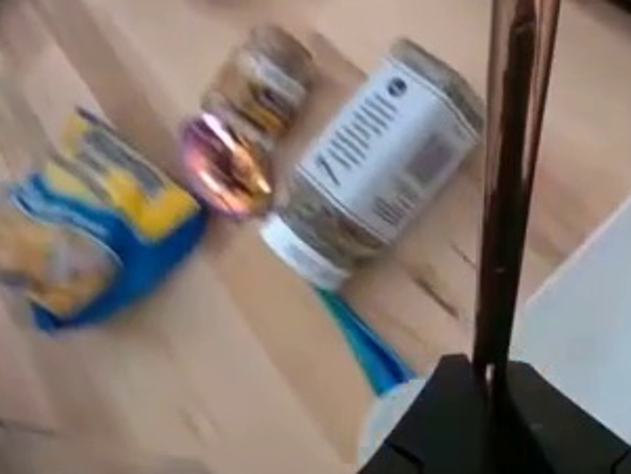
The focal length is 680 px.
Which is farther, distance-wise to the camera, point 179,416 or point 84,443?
point 84,443

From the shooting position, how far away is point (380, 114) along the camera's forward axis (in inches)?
11.44

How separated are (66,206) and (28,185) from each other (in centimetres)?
3.8

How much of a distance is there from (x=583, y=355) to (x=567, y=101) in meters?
0.115

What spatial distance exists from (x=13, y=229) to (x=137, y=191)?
66 mm

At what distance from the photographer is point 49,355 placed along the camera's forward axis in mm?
432

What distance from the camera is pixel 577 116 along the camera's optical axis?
11.19 inches

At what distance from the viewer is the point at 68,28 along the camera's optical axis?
54.1cm

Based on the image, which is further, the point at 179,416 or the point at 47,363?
the point at 47,363

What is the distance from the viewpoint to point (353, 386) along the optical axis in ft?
1.003

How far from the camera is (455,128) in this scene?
0.948 ft

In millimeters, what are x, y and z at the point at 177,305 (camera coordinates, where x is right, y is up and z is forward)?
(-73, -38, 385)

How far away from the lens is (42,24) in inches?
22.20

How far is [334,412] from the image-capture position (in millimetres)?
307

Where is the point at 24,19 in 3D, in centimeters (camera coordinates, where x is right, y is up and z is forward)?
(-22.2, 16.8, 58.3)

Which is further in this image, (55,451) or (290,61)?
(55,451)

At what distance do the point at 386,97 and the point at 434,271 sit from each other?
0.078 meters

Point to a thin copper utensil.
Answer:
[514,124]
